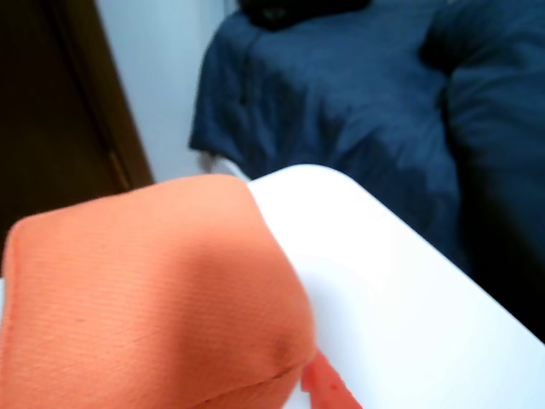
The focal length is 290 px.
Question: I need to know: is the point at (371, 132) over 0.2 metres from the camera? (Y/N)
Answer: Y.

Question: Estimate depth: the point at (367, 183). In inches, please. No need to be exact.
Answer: 14 inches.

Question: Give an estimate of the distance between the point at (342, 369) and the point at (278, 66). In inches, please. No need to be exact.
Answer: 17 inches.

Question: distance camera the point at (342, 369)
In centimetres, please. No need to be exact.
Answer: 12 centimetres.

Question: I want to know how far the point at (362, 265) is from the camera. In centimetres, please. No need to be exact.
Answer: 14 centimetres.

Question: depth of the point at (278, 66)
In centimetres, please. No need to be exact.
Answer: 45 centimetres.

